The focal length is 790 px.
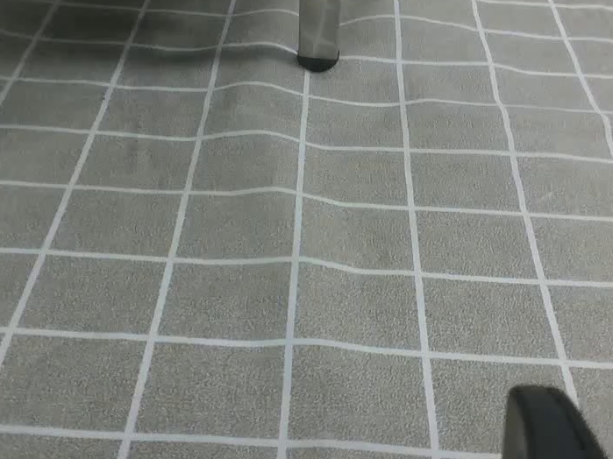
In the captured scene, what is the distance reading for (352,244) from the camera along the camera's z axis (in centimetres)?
31.7

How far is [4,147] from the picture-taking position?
34.9cm

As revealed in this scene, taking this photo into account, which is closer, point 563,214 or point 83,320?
point 83,320

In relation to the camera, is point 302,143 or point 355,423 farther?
point 302,143

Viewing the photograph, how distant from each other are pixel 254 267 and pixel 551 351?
0.370 feet

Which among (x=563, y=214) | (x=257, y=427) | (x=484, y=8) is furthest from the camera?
(x=484, y=8)

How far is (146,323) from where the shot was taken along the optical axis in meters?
0.28

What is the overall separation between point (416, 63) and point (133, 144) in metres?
0.16

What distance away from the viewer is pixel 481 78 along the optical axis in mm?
413

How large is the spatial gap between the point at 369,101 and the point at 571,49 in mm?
129

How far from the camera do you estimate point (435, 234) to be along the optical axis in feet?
1.06

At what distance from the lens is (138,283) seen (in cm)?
29.5

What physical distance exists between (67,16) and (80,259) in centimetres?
19.0

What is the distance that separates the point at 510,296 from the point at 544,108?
0.443 ft

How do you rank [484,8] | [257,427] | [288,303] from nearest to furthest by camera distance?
[257,427], [288,303], [484,8]

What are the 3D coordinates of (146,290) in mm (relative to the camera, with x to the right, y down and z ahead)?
(-59, 22, 292)

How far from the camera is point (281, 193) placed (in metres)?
0.34

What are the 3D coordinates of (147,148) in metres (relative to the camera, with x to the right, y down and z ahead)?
(-0.070, -0.036, 0.354)

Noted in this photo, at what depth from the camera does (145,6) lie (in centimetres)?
45.0

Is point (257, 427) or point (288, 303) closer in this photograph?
point (257, 427)

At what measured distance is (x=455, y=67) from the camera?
0.42 metres

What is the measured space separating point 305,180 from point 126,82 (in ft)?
0.37

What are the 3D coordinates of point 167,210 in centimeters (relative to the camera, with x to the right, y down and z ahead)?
(-5.6, -0.8, 32.5)
